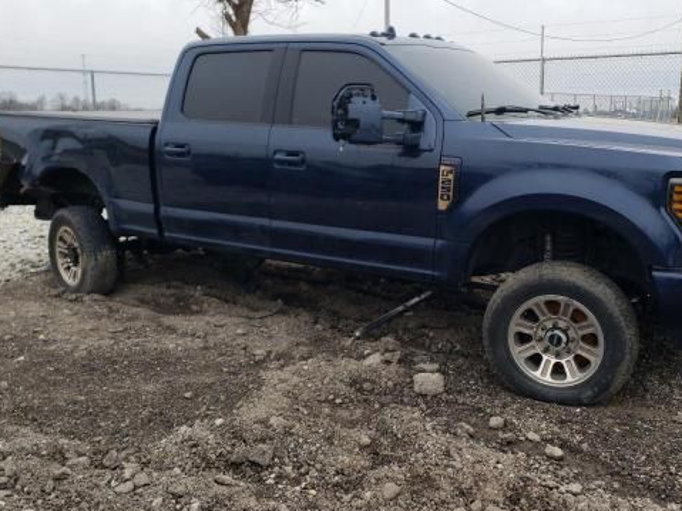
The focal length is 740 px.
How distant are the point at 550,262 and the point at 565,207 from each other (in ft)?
1.19

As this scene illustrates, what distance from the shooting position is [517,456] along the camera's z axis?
3304 mm

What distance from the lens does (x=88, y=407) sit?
4.00m

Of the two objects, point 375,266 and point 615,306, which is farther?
point 375,266

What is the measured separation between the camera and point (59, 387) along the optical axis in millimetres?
4287

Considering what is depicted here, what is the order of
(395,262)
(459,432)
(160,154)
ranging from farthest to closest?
(160,154) → (395,262) → (459,432)

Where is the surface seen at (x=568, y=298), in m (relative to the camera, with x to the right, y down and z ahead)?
(1.17, 0.22, 3.75)

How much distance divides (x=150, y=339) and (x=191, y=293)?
112 centimetres

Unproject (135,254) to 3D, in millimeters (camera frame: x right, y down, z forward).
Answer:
(-1771, -13, 6510)

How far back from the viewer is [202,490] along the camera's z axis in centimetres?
313

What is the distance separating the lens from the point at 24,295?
627 centimetres

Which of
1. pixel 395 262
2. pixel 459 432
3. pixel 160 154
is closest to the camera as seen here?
pixel 459 432

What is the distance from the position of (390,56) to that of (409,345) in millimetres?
1835

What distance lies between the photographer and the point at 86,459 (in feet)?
11.4

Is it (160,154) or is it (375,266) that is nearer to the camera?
(375,266)

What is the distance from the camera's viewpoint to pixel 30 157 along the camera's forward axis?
629cm

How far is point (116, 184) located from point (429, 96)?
8.95ft

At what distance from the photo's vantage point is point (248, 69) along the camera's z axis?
5.11m

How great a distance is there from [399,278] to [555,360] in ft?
3.48

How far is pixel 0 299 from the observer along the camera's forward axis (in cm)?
617

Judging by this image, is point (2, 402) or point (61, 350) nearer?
point (2, 402)

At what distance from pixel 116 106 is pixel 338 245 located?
36.0 ft

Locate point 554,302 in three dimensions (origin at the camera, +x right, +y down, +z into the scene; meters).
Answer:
(1.14, 0.25, 3.89)
